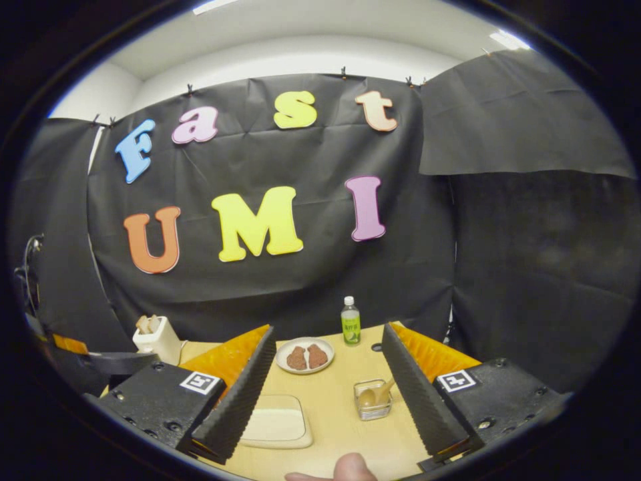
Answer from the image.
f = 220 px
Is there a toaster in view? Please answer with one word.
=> Yes
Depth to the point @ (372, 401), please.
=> About 344 mm.
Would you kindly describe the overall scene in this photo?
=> A gripper with two dark jaws reaches over a light wooden table that holds various food and kitchen items. Behind the table, black sheets cover the walls, and large colourful letters are fixed to them. Part of a person's hand is visible at the bottom edge.
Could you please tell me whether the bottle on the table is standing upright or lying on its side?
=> Standing upright
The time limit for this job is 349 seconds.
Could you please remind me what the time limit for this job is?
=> 349 seconds
